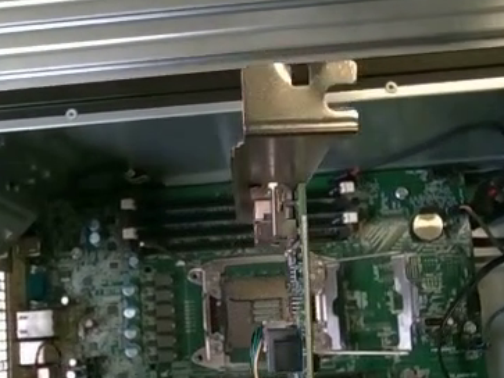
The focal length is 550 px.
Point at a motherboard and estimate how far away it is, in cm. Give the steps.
Position in the image: (163, 292)
Opposite edges: (53, 375), (482, 354)
Apparent span = √((482 − 53)² + (375 − 354)²) = 430 px
True span ≈ 28.9 cm
Depth = focal length × true span ÷ apparent span = 550 × 28.9 ÷ 430 = 37.0 cm
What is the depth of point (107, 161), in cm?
33.1
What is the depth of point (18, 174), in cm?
30.6
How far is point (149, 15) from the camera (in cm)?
42.4
